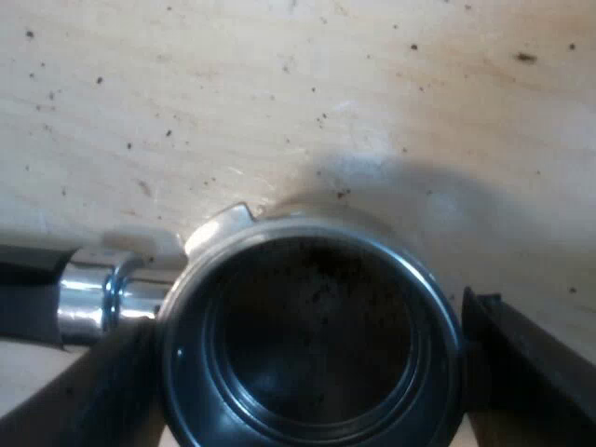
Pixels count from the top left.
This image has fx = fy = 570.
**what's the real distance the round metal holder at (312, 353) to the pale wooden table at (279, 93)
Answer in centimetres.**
That's roughly 6.5 centimeters.

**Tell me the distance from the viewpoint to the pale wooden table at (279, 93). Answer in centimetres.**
Close to 13.9 centimeters.

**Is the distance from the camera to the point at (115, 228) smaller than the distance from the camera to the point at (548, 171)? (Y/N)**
N

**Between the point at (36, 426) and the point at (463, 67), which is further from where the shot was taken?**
The point at (463, 67).

